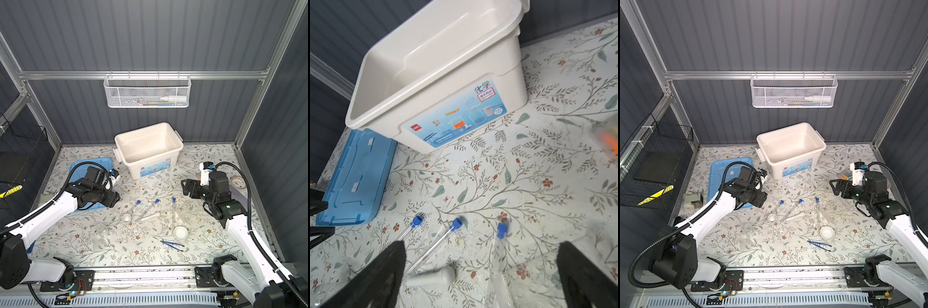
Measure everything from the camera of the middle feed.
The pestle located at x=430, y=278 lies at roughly 30 centimeters from the camera.
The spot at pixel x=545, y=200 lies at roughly 26 centimeters from the camera.
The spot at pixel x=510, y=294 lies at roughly 24 centimeters from the camera.
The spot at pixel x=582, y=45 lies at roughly 34 centimeters from the camera.
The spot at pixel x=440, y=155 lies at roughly 42 centimeters from the camera.
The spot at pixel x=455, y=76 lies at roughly 26 centimeters from the camera.
